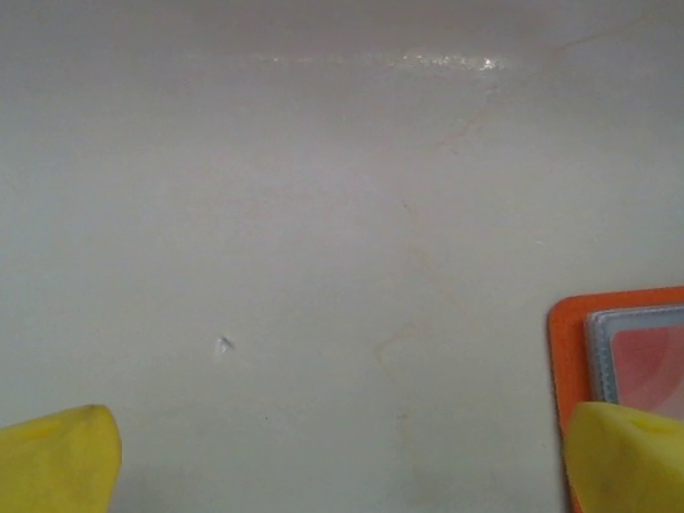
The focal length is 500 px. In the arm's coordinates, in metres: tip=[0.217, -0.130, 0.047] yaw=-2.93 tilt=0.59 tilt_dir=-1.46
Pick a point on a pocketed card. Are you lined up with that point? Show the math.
Pocketed card: pixel (661, 360)
Where the gripper would land: (333, 398)
Offset right in the picture ≈ 0.087 m
Offset up in the picture ≈ 0.008 m
Picture right, in the arm's axes = (cos(yaw), sin(yaw)) = (cos(-2.93), sin(-2.93)) = (-0.978, -0.210)
Picture up, in the arm's axes = (-sin(yaw), cos(yaw)) = (0.210, -0.978)
Move = offset right × picture right + offset up × picture up = 0.087 × (-0.978, -0.210) + 0.008 × (0.210, -0.978) = (-0.083, -0.026) m
New position = tip + move = (0.217, -0.130) + (-0.083, -0.026) = (0.134, -0.156) m
Distance to move = √((-0.083)² + (-0.026)²) = 0.087 m
Lined up (within 0.02 m)? 0.087 ≥ 0.02, so no
